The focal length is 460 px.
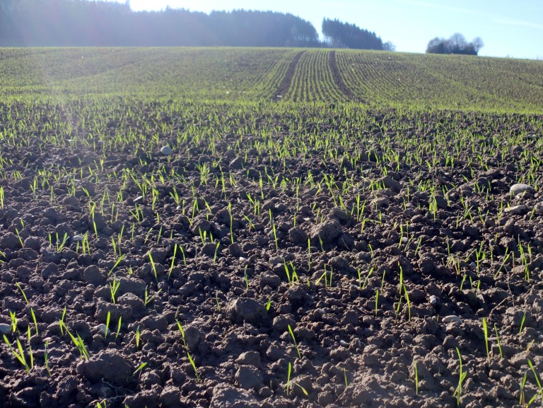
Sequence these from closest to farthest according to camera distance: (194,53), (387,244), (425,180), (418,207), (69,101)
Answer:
(387,244), (418,207), (425,180), (69,101), (194,53)

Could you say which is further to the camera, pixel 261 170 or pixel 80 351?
pixel 261 170

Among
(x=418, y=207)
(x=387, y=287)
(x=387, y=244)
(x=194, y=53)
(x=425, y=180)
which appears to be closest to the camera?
(x=387, y=287)

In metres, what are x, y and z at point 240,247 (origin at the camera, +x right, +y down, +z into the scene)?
(-0.23, 0.31, 3.32)

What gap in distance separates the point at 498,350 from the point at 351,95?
48.1ft

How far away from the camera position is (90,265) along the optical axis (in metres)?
2.96

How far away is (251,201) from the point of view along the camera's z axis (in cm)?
399

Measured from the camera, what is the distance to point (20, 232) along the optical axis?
3.34 meters

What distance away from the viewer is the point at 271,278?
9.36ft

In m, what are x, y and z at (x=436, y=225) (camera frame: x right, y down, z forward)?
(1.33, 0.17, 3.69)

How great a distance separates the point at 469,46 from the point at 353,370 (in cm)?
6107

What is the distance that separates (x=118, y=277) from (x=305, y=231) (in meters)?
1.42

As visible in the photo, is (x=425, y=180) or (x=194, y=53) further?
(x=194, y=53)

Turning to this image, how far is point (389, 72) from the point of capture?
2488cm

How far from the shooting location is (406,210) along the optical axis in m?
3.90

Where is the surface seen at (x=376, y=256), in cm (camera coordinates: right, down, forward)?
(73, 36, 320)

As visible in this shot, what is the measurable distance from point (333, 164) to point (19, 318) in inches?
147

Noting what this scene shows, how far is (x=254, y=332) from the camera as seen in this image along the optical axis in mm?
2430

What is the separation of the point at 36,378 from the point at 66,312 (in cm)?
54

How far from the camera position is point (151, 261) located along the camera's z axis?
2.91 m

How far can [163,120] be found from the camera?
321 inches

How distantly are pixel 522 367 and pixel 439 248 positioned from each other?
4.20 feet

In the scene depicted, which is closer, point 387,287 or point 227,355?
point 227,355
